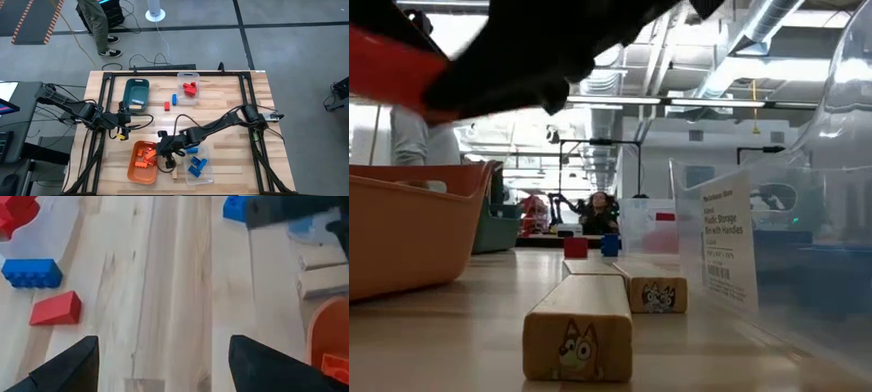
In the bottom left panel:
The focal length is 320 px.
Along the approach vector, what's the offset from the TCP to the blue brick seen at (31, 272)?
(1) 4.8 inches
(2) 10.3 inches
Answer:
(2) 10.3 inches
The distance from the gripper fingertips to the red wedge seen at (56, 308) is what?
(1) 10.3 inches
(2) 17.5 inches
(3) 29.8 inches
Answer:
(1) 10.3 inches
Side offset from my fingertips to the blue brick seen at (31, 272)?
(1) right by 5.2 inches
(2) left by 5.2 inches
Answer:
(2) left by 5.2 inches
